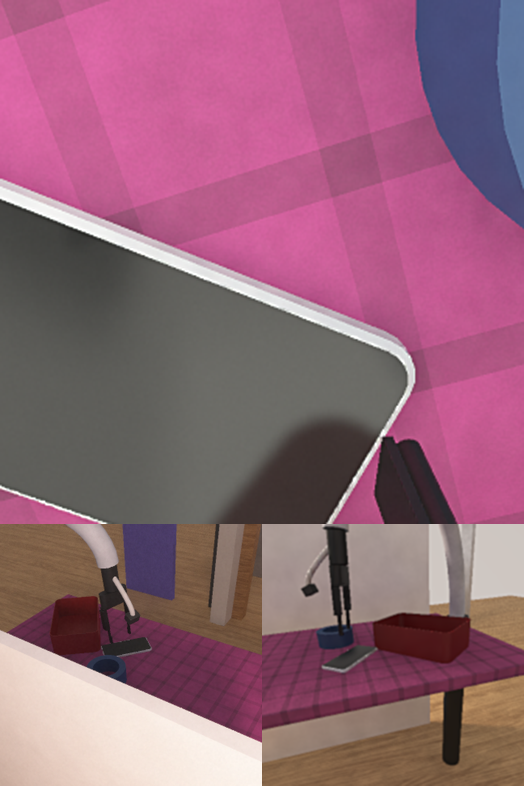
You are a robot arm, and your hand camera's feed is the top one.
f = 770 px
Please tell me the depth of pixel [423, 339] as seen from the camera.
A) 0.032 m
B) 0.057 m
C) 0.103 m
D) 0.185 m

D

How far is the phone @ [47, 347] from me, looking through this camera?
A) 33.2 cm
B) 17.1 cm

B

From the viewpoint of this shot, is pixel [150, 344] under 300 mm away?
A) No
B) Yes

B

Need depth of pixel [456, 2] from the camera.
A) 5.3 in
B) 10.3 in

A

